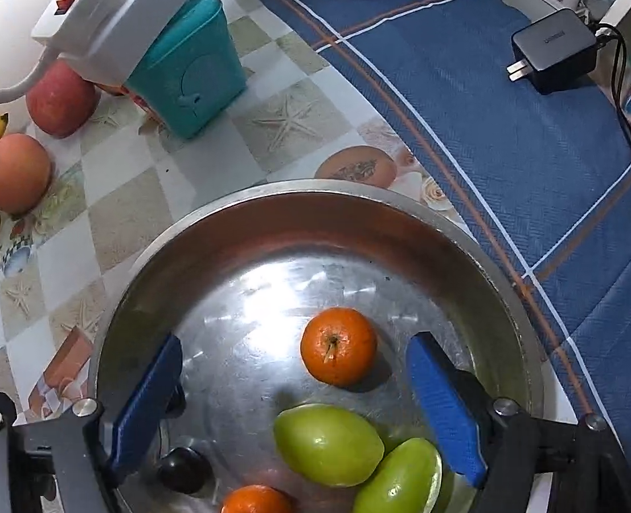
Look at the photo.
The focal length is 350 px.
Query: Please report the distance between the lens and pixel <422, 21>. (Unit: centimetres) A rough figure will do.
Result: 24 centimetres.
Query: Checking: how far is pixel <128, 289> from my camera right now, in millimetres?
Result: 171 millimetres.
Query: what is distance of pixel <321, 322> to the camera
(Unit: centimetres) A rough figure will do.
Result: 16 centimetres.
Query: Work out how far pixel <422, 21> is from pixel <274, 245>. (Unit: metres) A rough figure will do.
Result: 0.24 metres.
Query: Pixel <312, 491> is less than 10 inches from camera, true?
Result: Yes.
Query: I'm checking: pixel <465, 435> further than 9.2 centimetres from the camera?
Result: No.
